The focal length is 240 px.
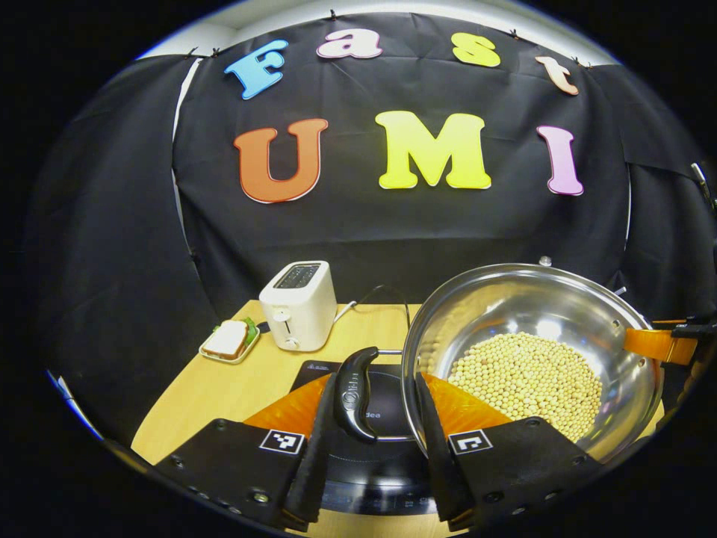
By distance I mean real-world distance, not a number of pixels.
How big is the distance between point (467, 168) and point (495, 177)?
94 mm

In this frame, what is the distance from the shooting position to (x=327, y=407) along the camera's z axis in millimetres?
96

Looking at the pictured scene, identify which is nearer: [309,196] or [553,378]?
[553,378]

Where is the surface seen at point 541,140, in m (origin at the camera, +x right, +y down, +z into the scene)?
(0.579, -0.490, 0.491)

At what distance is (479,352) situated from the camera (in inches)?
7.70

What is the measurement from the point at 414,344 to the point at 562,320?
19.3 centimetres

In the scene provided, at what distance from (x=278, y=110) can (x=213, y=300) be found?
791mm

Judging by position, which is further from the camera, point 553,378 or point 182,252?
point 182,252

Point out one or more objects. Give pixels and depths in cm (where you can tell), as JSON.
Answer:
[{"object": "sandwich", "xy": [230, 340], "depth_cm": 46.2}, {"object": "steel pot", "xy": [535, 314], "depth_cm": 20.7}, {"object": "white toaster", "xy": [297, 305], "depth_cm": 44.1}, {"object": "black induction cooktop", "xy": [378, 471]}, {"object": "wooden table", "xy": [206, 396], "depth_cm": 33.1}]

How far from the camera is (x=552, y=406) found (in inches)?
4.63

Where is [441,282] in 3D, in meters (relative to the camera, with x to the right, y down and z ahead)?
(0.261, 0.049, 0.716)

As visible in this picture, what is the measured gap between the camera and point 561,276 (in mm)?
193

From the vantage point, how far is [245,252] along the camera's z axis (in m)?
0.74

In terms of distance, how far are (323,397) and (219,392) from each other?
0.41 metres

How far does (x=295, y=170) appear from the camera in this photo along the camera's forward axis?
654 millimetres

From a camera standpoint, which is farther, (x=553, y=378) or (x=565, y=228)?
(x=565, y=228)

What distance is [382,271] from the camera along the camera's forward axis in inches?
29.06

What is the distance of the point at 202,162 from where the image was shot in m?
0.62
